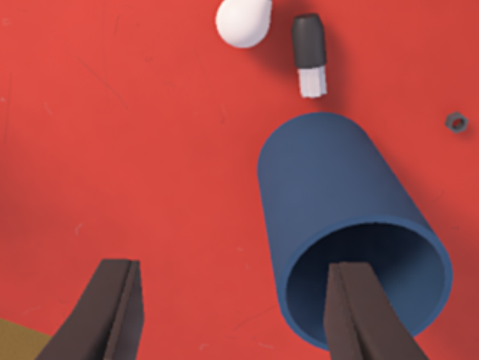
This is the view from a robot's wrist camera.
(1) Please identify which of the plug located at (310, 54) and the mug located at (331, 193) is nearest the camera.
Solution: Looks like the mug.
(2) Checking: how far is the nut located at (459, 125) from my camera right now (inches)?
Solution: The camera is 10.8 in from the nut located at (459, 125).
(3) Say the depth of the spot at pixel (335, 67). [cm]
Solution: It's roughly 25.8 cm from the lens.
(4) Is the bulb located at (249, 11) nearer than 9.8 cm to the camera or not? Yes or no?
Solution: No
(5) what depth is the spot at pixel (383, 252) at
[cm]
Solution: Roughly 24.8 cm from the viewpoint.
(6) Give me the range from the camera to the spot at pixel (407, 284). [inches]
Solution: About 8.8 in from the camera.
